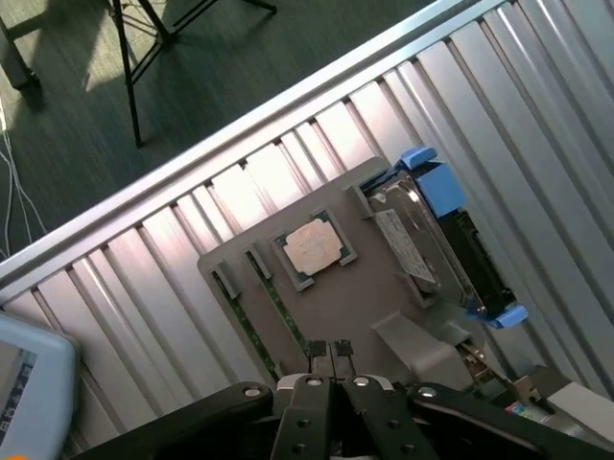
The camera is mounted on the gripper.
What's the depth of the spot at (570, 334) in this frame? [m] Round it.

Roughly 0.38 m from the viewpoint.

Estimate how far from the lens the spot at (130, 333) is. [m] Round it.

The camera is 0.37 m from the spot at (130, 333).

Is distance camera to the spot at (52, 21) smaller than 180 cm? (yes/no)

yes

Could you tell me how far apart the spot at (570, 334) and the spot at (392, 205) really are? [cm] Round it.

Looks like 27 cm.

